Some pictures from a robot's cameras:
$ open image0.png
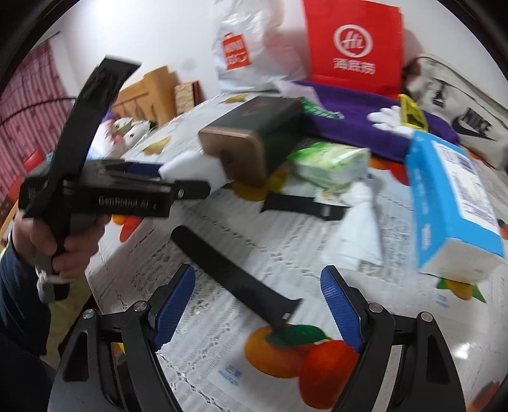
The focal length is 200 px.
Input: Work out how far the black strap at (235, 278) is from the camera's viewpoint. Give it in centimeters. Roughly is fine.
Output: About 15 cm
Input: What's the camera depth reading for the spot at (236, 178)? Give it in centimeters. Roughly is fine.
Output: About 22 cm
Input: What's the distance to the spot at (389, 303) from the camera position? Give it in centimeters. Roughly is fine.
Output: About 11 cm
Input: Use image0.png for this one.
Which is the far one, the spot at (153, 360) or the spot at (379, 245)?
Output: The spot at (379, 245)
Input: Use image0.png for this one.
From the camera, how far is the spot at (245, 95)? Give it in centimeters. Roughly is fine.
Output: About 44 cm
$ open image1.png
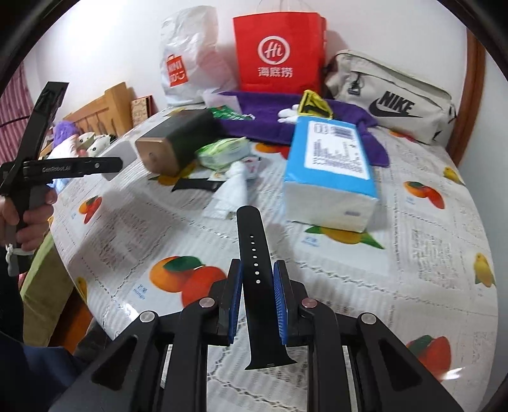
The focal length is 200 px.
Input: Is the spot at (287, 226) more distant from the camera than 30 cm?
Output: No
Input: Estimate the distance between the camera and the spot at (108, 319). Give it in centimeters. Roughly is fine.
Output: About 13 cm
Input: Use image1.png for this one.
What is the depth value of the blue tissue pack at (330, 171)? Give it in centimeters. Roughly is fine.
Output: About 17 cm
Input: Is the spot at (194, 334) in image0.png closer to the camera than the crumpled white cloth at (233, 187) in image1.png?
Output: Yes
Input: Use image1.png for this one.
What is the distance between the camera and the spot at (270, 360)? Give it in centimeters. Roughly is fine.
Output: About 8 cm
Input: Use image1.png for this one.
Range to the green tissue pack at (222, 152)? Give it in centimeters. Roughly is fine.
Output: About 23 cm
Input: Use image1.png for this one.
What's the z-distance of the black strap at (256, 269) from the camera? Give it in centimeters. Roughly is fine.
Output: About 12 cm
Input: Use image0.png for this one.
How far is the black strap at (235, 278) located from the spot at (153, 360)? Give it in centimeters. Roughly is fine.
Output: About 10 cm
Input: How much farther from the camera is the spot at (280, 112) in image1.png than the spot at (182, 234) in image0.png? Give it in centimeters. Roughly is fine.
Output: 19 cm
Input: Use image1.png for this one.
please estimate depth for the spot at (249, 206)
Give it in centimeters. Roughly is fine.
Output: About 18 cm
